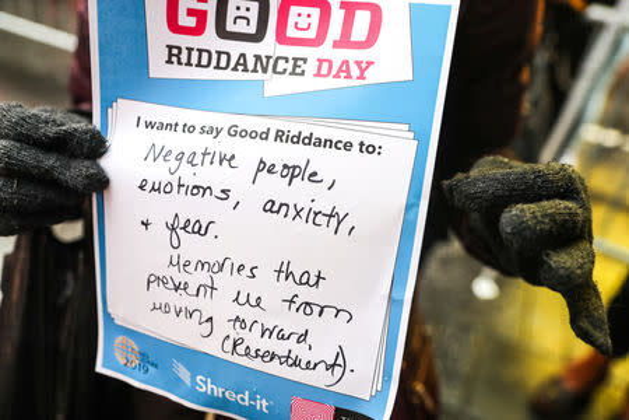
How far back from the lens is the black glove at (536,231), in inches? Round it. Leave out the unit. 13
